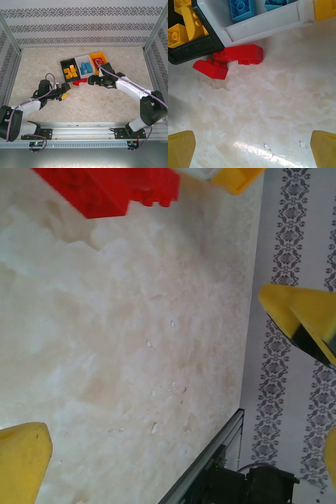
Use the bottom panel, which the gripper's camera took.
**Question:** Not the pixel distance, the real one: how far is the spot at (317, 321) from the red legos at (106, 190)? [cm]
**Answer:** 15.4cm

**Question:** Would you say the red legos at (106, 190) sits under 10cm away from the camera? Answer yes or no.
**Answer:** no

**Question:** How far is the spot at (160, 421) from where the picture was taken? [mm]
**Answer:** 310mm

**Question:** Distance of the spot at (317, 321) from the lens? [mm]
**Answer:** 180mm

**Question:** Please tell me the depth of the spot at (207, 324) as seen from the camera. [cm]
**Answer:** 41.3cm

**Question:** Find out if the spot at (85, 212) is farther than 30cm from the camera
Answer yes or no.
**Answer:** no

